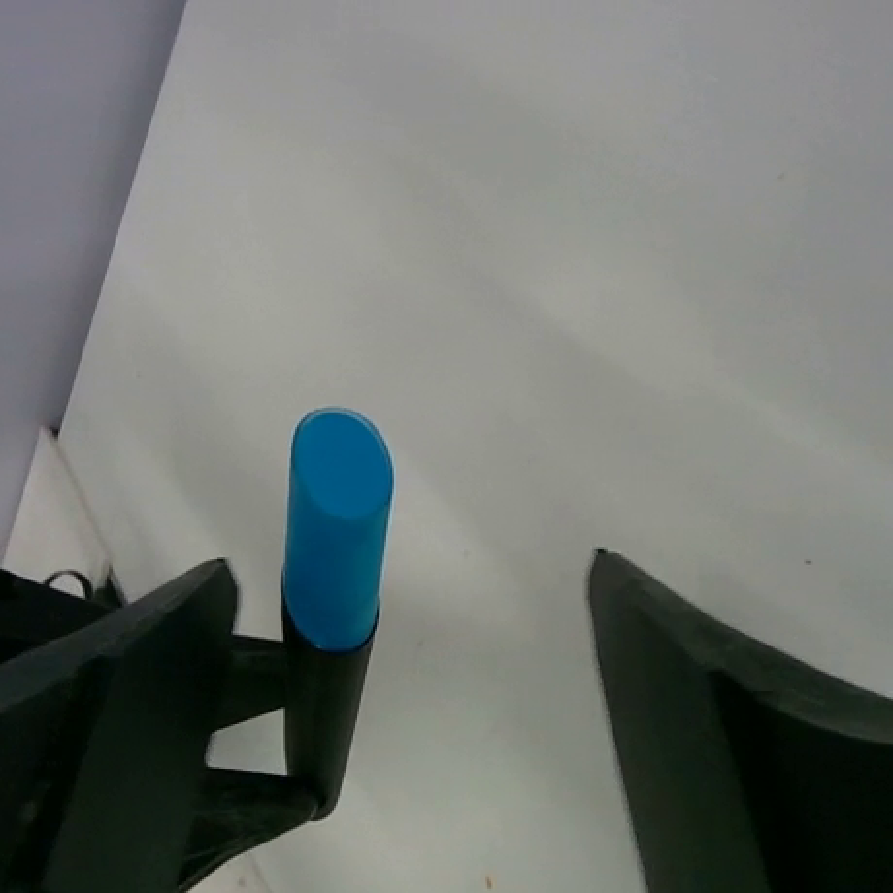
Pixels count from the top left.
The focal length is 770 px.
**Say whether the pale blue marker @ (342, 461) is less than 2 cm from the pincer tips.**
no

